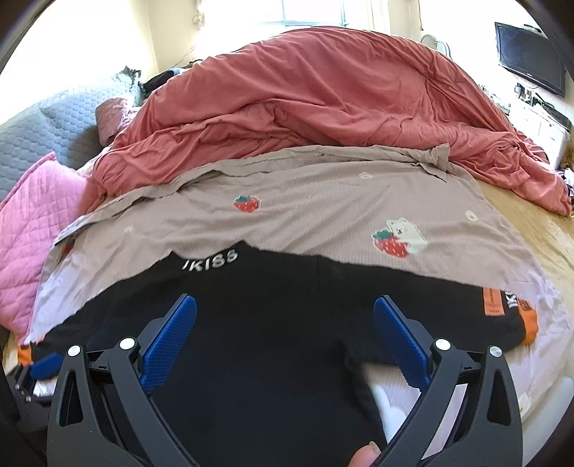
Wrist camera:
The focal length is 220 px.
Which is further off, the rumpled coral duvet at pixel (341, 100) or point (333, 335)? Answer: the rumpled coral duvet at pixel (341, 100)
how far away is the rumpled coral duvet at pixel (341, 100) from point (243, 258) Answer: 52.1 centimetres
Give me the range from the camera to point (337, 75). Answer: 50.7 centimetres
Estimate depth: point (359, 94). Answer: 54.0 centimetres
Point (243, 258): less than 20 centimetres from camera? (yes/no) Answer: no
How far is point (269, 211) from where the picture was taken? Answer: 42.1 centimetres
